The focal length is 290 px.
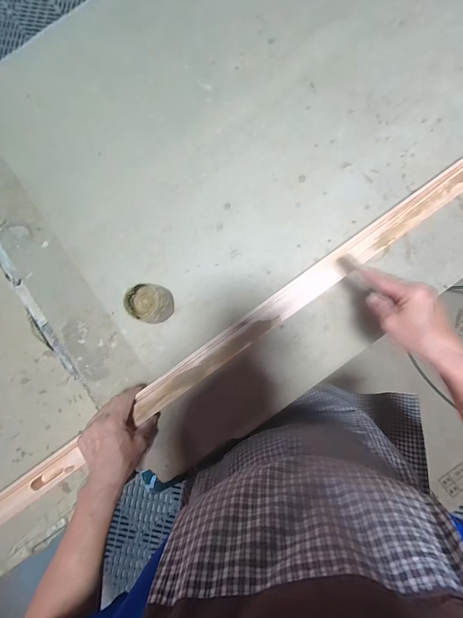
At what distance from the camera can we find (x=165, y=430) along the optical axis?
488mm

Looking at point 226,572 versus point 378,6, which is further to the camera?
point 378,6

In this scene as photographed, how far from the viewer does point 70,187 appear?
53.2cm

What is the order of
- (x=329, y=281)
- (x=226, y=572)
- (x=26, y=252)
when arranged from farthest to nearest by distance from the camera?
(x=26, y=252) > (x=329, y=281) > (x=226, y=572)

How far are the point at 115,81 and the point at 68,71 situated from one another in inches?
3.87

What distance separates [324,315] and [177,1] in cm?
67.0

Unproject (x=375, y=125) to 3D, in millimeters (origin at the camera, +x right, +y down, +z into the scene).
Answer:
(251, -321, 501)

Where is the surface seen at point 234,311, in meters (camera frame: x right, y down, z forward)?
(0.005, 0.004, 0.500)

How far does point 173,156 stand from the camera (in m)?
0.53

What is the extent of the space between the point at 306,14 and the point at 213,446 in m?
0.79

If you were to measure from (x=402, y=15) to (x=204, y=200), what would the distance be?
0.49 metres

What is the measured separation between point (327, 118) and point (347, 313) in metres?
0.35

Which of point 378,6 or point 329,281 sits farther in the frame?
point 378,6

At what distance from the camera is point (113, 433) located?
37.7 cm

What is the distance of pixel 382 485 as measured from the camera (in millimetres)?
246

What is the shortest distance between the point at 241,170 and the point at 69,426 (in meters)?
0.54

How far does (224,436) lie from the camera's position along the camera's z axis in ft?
1.60

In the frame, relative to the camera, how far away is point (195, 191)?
523 millimetres

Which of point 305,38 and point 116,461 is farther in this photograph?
point 305,38

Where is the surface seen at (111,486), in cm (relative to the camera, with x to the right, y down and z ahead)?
(-14.7, 21.7, 36.0)

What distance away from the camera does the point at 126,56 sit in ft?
1.85

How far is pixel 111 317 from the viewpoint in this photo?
51.7 centimetres

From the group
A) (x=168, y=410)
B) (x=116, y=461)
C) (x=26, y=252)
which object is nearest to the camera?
(x=116, y=461)
